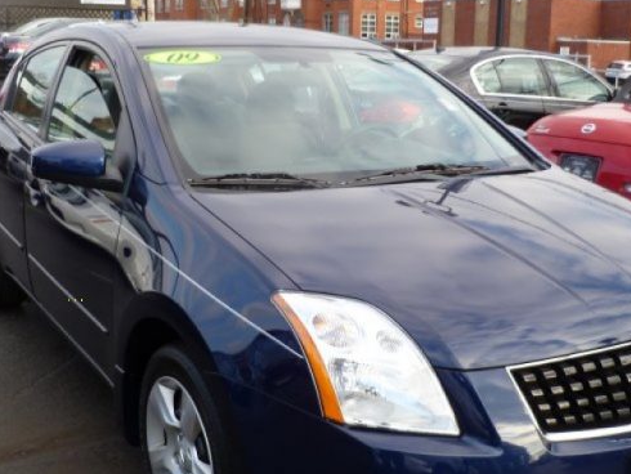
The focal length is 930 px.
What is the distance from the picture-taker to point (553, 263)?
8.88 feet

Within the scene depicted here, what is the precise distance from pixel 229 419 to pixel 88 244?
1.22 meters

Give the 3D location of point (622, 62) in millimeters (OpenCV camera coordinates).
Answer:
(18296, -10394, 54926)

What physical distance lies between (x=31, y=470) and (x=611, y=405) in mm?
2208

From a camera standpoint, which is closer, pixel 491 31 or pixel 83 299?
pixel 83 299

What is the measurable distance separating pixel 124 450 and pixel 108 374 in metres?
0.49

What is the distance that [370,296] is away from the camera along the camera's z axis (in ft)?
8.06

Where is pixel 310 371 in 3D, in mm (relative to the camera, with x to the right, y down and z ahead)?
(-11, 339, 2333)

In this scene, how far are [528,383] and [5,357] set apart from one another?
125 inches

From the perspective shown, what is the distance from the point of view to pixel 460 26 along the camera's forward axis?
68154mm

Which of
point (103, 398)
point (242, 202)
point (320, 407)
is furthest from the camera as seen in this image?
point (103, 398)

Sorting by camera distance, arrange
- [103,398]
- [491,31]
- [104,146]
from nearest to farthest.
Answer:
[104,146] < [103,398] < [491,31]

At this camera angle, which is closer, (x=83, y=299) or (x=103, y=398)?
(x=83, y=299)

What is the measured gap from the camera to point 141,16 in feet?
179

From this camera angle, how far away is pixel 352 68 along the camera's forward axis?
13.3ft

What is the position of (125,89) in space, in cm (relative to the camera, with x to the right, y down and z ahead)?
(-72, -56, 350)

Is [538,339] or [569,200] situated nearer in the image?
[538,339]

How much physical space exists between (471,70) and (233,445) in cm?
747

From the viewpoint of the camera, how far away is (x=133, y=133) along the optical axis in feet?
10.9

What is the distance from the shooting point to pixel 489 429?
88.8 inches

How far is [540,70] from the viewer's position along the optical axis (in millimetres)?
9906

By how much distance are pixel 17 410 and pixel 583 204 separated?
8.37 feet

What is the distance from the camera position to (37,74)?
15.3ft
